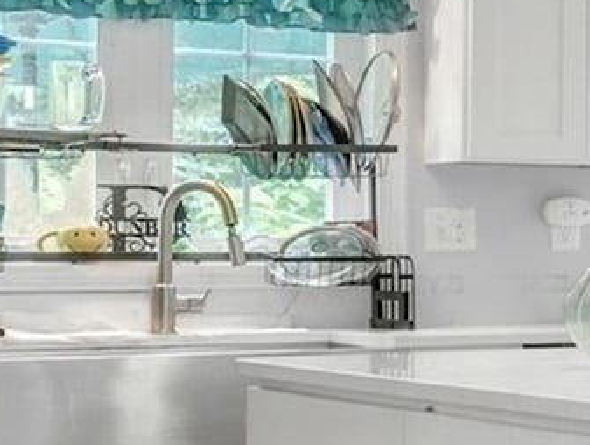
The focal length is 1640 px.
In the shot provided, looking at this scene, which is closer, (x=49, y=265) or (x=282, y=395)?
(x=282, y=395)

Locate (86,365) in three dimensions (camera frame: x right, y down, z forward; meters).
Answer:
(-0.46, 0.31, 3.62)

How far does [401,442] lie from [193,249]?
2.22 metres

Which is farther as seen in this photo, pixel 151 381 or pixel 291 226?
pixel 291 226

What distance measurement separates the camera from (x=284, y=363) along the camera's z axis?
101 inches

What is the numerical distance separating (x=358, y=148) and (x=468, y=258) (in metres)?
0.59

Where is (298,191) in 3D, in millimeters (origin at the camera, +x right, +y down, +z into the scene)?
(10, -86, 4587)

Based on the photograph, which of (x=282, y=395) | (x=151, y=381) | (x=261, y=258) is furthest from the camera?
(x=261, y=258)

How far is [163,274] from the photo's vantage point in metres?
4.13

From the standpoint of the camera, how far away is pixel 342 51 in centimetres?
465

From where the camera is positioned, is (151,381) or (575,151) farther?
(575,151)

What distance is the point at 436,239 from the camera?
4.72 meters

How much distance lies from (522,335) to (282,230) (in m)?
0.73

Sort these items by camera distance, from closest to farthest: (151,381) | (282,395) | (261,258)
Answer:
(282,395) → (151,381) → (261,258)

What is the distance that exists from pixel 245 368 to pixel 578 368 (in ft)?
1.77

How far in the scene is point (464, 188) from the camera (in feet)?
15.6

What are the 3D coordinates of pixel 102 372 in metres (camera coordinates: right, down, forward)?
(-0.43, 0.33, 3.64)

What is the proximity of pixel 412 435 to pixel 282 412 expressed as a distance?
13.9 inches

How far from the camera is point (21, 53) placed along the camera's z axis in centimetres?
419

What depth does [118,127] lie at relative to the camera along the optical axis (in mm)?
4294

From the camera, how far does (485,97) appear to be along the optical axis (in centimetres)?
451

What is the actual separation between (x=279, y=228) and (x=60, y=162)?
2.20 ft

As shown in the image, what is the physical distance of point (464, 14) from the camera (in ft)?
14.8
